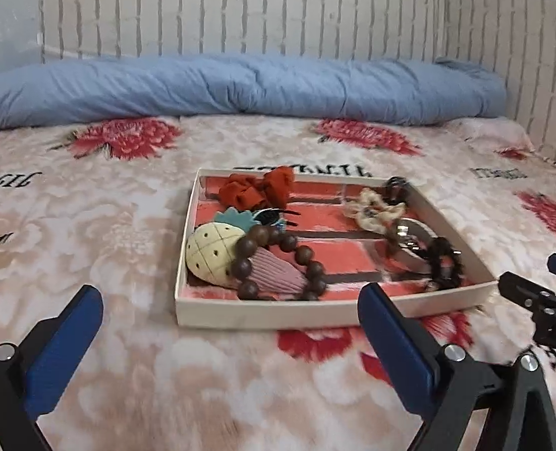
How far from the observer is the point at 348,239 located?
0.37 m

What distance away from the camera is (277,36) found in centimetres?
106.9

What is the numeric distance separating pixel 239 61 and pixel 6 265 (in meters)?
0.81

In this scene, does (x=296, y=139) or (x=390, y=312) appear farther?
(x=296, y=139)

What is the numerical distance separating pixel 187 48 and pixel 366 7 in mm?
788

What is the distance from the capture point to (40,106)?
58.9 cm

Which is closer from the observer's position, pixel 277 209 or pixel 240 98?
pixel 277 209

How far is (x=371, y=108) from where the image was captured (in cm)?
84.4

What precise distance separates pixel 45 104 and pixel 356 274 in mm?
811

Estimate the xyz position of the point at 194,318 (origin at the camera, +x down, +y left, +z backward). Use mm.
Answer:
(72, 62, -227)

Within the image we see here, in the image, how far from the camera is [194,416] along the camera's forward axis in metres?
0.18

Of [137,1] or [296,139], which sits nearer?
[296,139]

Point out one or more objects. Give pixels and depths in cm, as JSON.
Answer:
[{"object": "rolled blue quilt", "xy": [223, 91], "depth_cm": 73.6}, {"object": "rust-red scrunchie", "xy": [257, 187], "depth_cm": 39.0}, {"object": "pineapple-shaped clip", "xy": [210, 251], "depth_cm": 26.1}, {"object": "shallow white tray", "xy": [309, 314], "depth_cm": 23.9}, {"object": "charm", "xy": [443, 262], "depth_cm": 32.3}, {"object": "floral blanket", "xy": [26, 232], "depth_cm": 28.7}]

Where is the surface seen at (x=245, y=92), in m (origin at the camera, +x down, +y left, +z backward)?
(-0.341, 0.076, -0.752)

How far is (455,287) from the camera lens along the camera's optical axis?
0.30 m

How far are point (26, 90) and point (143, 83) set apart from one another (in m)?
0.34

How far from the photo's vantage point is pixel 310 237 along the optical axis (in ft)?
1.19

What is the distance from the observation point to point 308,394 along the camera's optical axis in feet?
0.67
